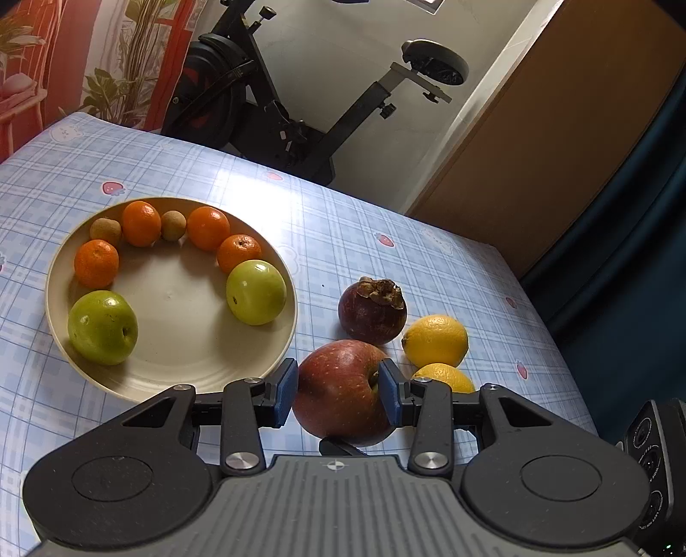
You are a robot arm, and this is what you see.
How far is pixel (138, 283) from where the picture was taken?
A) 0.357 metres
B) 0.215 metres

B

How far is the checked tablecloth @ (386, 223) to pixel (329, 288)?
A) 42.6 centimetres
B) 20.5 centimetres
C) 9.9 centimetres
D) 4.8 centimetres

B

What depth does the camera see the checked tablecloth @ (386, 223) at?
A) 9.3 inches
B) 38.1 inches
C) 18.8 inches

C

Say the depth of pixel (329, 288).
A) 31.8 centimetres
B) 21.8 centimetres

A

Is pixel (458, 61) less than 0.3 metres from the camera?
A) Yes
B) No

B

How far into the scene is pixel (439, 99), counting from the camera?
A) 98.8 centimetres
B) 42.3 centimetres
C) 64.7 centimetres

A

